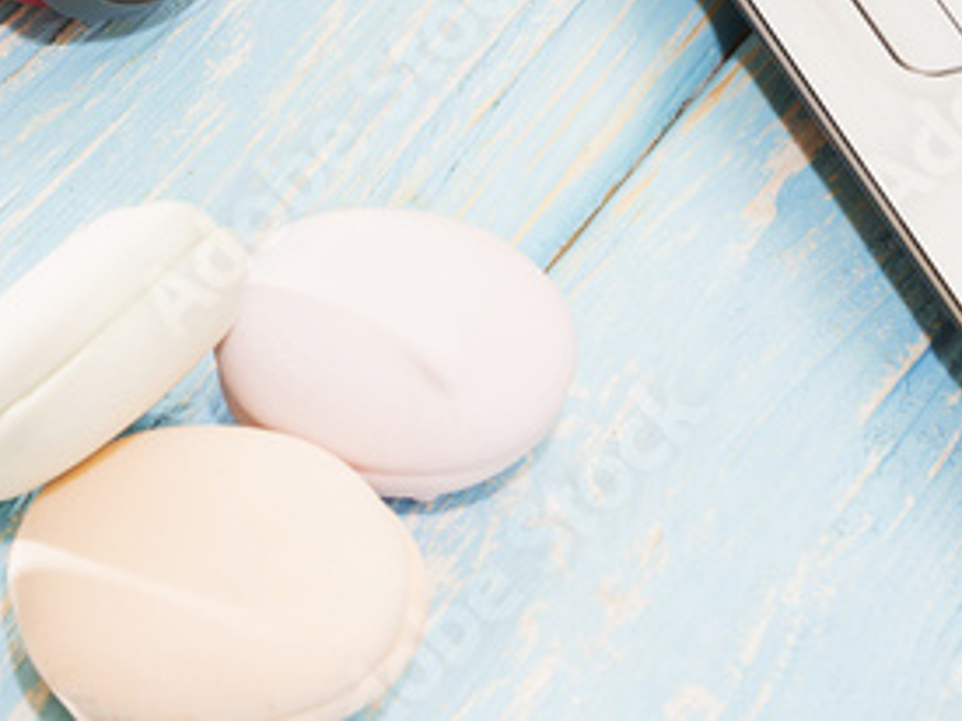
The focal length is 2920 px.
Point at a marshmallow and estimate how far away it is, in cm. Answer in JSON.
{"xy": [215, 582], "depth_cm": 44.7}
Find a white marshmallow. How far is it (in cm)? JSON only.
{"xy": [75, 351], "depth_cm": 45.3}
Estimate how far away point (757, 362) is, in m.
0.522
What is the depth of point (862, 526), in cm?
50.5
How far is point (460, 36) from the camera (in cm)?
56.1
